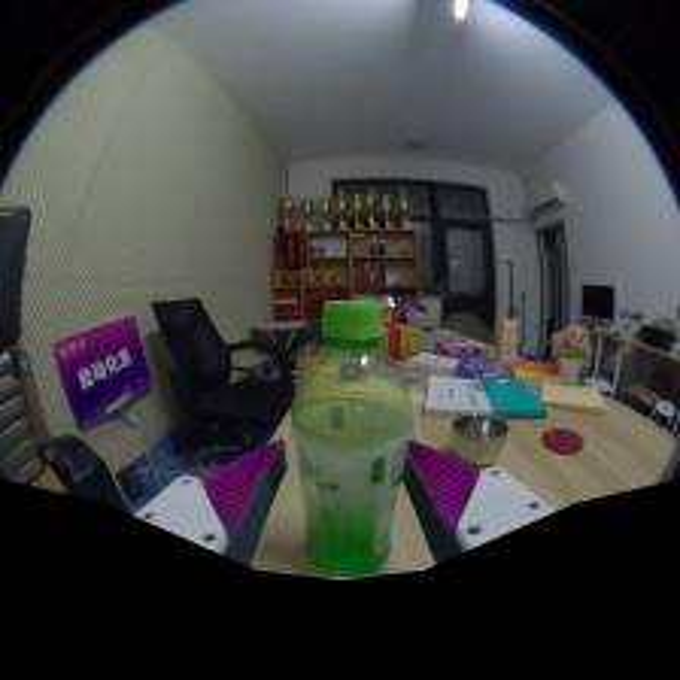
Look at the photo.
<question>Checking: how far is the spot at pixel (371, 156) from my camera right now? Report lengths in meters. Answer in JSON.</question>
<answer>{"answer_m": 2.879}</answer>
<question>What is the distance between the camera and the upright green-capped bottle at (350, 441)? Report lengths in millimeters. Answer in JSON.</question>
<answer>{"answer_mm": 97}</answer>
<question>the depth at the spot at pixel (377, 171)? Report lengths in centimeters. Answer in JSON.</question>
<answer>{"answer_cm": 294.2}</answer>
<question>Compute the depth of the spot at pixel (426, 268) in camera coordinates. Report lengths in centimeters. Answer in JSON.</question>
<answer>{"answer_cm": 313.8}</answer>
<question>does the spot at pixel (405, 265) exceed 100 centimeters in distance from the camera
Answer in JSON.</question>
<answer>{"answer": true}</answer>
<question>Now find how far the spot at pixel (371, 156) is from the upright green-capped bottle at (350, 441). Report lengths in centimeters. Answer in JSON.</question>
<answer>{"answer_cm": 372.4}</answer>
